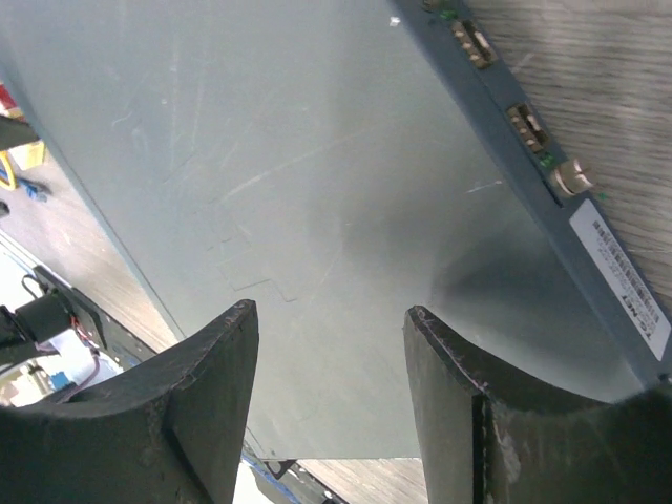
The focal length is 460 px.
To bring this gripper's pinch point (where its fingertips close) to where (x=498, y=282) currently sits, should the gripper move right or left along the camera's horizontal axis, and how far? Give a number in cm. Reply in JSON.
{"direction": "right", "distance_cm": 5.0}

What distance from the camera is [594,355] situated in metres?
0.12

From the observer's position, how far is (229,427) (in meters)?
0.11

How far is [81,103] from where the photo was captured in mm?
266

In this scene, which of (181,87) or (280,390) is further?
(280,390)

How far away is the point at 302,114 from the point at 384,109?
0.03 m

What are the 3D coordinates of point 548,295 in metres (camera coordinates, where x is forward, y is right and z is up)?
(0.126, 0.060, -0.012)

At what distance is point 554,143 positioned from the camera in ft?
0.46

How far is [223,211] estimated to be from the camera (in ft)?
0.71

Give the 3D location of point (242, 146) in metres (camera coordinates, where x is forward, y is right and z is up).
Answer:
(0.184, -0.038, 0.043)

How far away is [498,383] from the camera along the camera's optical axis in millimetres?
79

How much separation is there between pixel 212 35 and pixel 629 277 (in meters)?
0.16

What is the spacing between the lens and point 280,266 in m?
0.20

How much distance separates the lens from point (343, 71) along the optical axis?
137 millimetres

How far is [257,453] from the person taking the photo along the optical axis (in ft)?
1.09

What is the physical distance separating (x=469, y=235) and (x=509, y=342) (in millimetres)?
38

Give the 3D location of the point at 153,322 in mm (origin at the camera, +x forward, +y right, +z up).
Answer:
(490, -196, -77)

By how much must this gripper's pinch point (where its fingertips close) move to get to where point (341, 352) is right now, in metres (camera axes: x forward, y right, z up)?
(0.055, 0.005, -0.025)

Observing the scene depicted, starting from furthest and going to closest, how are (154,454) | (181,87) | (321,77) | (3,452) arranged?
(181,87), (321,77), (154,454), (3,452)

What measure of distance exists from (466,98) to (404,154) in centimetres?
2.4

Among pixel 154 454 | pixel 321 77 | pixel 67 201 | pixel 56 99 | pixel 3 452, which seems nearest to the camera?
pixel 3 452

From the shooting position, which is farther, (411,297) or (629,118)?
(411,297)

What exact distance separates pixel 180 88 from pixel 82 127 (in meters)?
0.12

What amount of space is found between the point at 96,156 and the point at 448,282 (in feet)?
0.80

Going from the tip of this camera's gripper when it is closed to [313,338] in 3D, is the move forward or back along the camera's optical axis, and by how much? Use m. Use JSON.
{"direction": "forward", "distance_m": 0.064}

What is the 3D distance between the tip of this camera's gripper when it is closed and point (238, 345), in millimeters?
38

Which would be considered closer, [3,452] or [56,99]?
[3,452]
